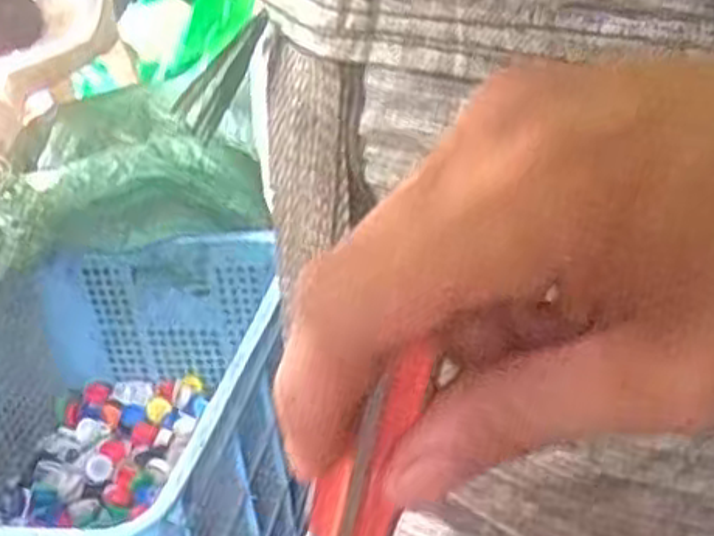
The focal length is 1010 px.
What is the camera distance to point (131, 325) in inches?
48.91

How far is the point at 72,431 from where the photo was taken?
122.1 centimetres

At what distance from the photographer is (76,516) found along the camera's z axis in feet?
3.612

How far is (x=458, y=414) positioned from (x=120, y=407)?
1104 millimetres

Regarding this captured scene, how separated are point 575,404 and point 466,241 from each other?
4.1 centimetres

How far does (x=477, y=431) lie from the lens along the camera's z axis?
20.5cm

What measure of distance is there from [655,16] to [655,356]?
12.76 inches

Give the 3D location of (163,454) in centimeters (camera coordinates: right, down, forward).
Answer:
(-22.6, 21.8, 116.4)

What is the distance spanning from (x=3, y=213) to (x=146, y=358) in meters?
0.255

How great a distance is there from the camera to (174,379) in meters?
1.266

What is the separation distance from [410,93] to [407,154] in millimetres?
37

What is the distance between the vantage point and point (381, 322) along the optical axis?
0.185m

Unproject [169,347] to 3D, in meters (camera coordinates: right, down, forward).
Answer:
(-0.232, 0.100, 1.254)

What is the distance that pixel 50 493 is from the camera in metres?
1.138

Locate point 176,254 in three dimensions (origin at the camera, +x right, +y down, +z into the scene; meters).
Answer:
(-0.209, -0.013, 1.181)

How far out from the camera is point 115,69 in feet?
5.416

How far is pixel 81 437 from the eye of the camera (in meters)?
1.214
